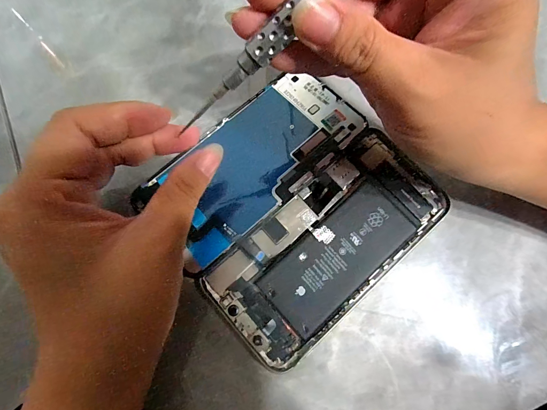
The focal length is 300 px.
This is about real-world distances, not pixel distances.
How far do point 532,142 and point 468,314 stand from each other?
10.6cm

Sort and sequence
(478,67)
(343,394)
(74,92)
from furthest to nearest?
(74,92) > (343,394) > (478,67)

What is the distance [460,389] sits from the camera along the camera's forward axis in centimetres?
17.6

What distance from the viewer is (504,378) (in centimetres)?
17.9

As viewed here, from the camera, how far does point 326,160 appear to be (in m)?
0.19

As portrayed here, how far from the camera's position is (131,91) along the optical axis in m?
0.20

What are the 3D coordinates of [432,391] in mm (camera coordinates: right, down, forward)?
(89, 105, 175)

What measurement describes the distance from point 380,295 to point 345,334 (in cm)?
3.1

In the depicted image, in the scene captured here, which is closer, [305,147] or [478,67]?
[478,67]

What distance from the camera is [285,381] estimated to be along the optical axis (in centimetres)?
17.1

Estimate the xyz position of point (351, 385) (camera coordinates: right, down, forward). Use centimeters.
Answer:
(4.4, 10.1, 17.3)

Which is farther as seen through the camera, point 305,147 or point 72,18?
point 72,18

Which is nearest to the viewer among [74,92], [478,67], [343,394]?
[478,67]

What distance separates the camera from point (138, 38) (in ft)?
0.70

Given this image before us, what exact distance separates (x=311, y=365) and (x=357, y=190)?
107 mm

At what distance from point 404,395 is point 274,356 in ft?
0.25

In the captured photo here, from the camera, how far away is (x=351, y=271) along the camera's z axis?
0.18 m

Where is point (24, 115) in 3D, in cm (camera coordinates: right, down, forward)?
(-16.9, -6.1, 19.8)

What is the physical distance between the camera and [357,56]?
0.11 meters

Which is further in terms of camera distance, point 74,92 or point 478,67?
point 74,92

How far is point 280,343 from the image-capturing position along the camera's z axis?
173 millimetres

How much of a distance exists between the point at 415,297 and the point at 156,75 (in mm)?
223

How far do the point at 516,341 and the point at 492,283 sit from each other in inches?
1.34
